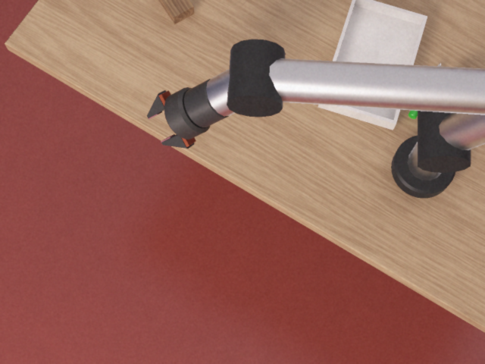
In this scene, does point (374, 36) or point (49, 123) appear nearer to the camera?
point (374, 36)

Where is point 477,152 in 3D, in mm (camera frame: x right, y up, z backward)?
(408, 51, -1413)

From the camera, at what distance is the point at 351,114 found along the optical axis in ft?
4.660

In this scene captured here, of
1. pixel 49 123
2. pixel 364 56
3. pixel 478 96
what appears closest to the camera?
pixel 478 96

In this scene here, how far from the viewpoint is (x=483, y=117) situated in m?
1.139

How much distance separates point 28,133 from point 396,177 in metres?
1.316

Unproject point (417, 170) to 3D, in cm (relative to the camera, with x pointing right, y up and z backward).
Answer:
(28.7, 1.9, -133.6)

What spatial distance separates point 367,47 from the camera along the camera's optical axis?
1.467 metres

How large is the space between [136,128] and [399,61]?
1073 mm

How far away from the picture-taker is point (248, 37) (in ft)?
4.835

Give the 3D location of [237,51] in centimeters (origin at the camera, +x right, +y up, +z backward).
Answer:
(-0.7, 18.6, -116.0)

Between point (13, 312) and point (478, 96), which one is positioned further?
point (13, 312)

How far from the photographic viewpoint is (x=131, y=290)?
2.216 m

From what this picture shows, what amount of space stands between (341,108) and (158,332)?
1017 millimetres

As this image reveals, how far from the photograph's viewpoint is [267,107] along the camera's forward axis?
116.2 centimetres

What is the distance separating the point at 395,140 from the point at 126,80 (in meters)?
0.486

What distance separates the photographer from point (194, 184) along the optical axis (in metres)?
2.306

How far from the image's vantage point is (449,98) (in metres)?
1.084

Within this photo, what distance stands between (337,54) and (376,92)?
34.4 centimetres

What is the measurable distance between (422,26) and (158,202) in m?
1.059

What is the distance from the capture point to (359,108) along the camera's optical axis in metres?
1.432

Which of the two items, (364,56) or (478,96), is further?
(364,56)

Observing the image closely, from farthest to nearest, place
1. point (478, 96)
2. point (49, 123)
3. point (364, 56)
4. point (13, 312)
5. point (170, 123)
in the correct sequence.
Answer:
point (49, 123) > point (13, 312) > point (364, 56) > point (170, 123) > point (478, 96)
